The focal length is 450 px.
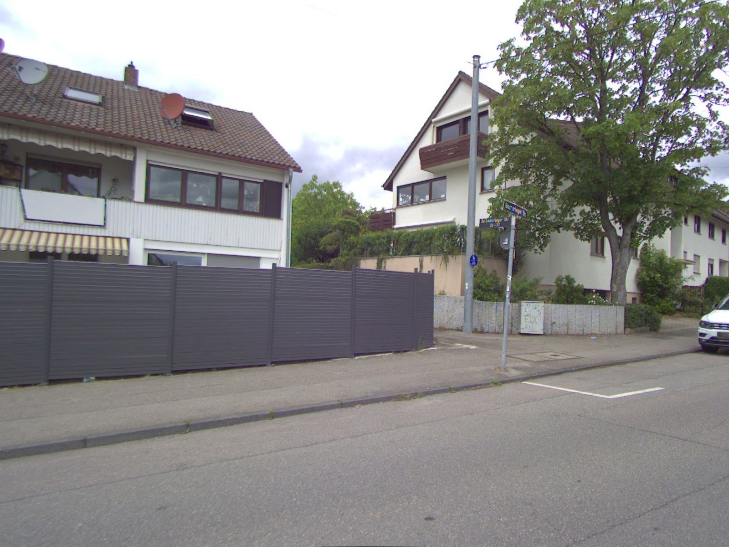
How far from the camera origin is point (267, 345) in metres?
8.79

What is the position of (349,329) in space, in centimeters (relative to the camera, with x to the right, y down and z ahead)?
(-32, 117, 973)

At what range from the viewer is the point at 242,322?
856cm

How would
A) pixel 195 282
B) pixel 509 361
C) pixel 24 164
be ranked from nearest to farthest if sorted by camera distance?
pixel 195 282 < pixel 509 361 < pixel 24 164

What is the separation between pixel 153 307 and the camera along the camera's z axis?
7.82 metres

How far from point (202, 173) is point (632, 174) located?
15585 millimetres

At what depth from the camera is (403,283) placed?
10602mm

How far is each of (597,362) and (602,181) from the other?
7.34 meters

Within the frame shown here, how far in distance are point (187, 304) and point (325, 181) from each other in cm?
2600

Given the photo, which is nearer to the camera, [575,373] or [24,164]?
[575,373]

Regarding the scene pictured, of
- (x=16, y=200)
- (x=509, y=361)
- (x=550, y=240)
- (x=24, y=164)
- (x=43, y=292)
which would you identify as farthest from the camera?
(x=550, y=240)

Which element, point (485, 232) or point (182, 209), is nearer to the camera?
point (182, 209)

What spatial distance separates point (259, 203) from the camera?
1624cm

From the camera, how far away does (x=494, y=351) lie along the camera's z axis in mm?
10381

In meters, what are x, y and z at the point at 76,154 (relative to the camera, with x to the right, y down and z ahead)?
(-9.27, -3.68, 14.61)

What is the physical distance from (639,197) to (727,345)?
483cm

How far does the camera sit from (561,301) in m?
15.0

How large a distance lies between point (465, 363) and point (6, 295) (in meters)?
7.79

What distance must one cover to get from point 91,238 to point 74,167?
5071 millimetres

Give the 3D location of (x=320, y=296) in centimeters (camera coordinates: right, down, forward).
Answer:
(-92, 45, 935)

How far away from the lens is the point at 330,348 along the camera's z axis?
9446 millimetres

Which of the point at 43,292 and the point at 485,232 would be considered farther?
the point at 485,232

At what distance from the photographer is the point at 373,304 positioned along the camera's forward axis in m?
10.1
